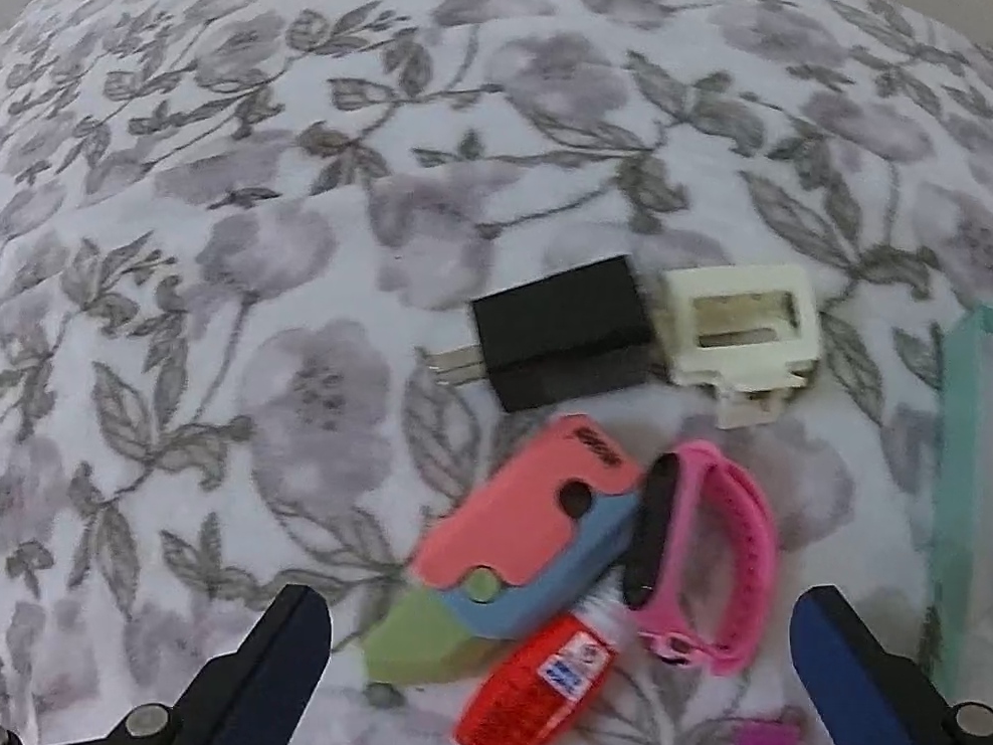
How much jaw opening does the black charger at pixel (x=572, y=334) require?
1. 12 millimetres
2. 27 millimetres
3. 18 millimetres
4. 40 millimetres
4
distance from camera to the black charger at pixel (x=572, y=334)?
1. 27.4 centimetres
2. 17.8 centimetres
2
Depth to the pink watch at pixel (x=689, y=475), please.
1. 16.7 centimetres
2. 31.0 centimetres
1
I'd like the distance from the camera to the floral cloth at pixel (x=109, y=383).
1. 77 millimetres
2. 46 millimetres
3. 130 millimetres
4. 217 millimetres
4
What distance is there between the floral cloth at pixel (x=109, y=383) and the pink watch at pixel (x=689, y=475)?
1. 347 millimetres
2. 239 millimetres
2
